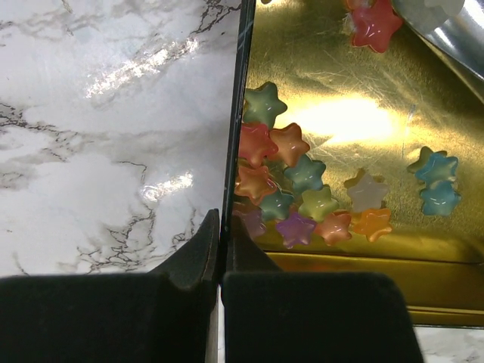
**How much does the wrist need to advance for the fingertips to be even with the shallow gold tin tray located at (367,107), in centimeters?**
3.8 centimeters

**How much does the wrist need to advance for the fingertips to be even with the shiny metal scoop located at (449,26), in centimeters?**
4.7 centimeters

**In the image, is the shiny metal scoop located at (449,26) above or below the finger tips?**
above

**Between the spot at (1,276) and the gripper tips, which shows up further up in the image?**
the gripper tips

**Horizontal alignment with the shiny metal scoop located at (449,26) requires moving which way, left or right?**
right

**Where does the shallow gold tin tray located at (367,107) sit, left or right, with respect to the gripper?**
right

